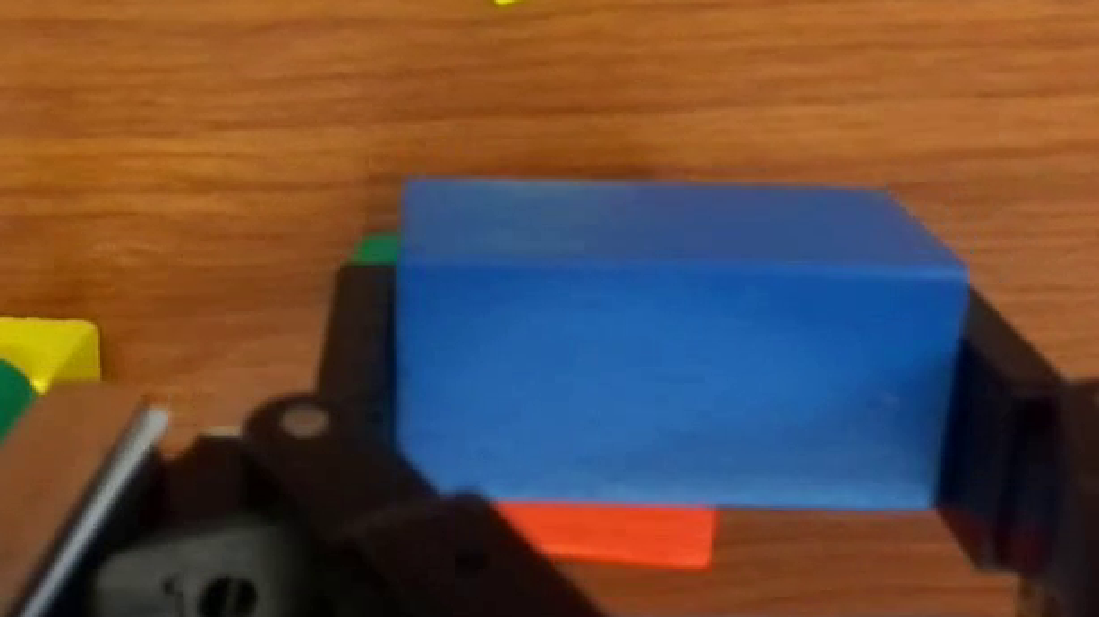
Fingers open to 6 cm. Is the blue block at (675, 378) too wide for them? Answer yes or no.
No
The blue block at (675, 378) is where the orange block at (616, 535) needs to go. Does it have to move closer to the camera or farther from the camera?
Closer
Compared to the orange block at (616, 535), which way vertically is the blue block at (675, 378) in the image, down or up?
Up
